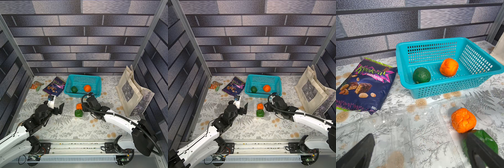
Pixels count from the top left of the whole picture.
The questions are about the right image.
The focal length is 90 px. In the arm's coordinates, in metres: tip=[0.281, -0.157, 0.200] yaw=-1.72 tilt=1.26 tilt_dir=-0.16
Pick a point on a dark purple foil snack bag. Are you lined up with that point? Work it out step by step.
Dark purple foil snack bag: at (364, 87)
Where the gripper would land if lowered straight down: (417, 165)
Gap right in the image ≈ -0.175 m
Gap up in the image ≈ 0.181 m
Image right, in the arm's axes = (cos(yaw), sin(yaw)) = (cos(-1.72), sin(-1.72)) = (-0.149, -0.989)
Image up, in the arm's axes = (-sin(yaw), cos(yaw)) = (0.989, -0.149)
Move = gap right * image right + gap up * image up = -0.175 * (-0.149, -0.989) + 0.181 * (0.989, -0.149) = (0.205, 0.146) m
Target = tip + move = (0.281, -0.157) + (0.205, 0.146) = (0.486, -0.011) m
Length of the move = sqrt(0.205^2 + 0.146^2) = 0.252 m
Lined up (within 0.02 m)? 0.252 >= 0.02, so no
